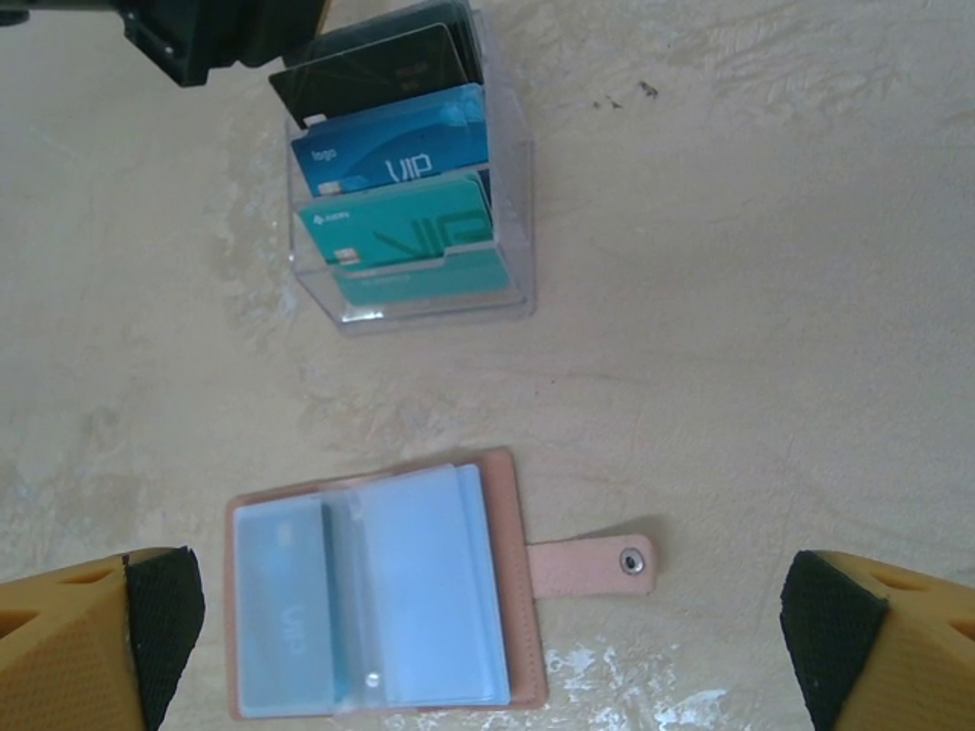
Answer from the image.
A gripper heading camera-right to come level with the wallet at pixel (384, 590) halts here. Which error is this, stopped short or overshot?
Options: overshot | stopped short
Answer:
overshot
Of the gripper's left or right sides in the wrist camera view, which one lacks the wallet at pixel (384, 590)?
Options: right | left
Answer:
right
